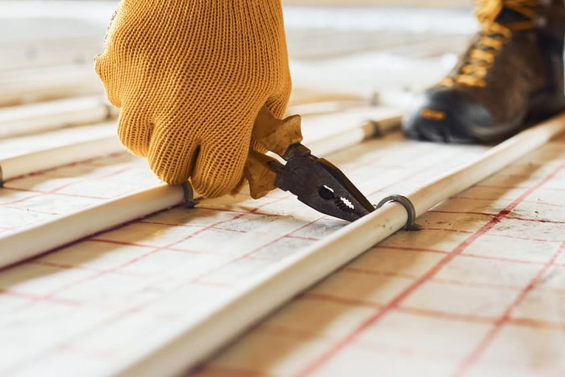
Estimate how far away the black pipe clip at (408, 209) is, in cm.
93.4
